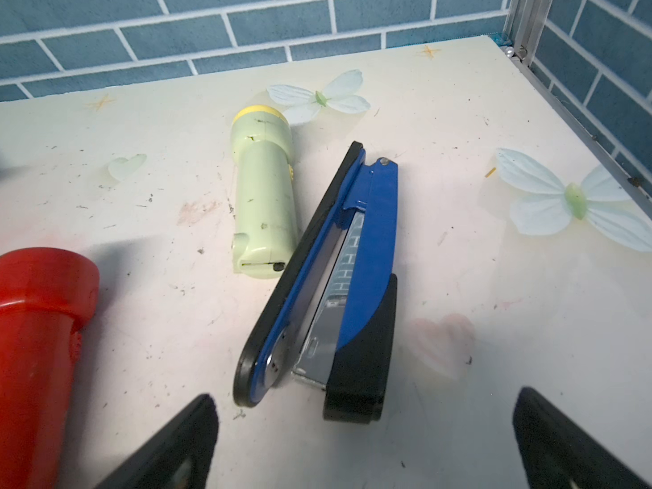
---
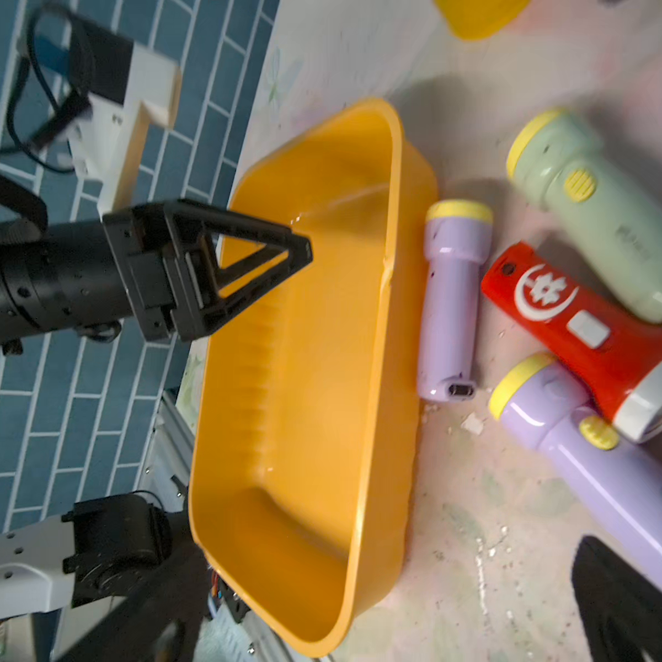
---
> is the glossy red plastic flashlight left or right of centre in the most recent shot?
Right
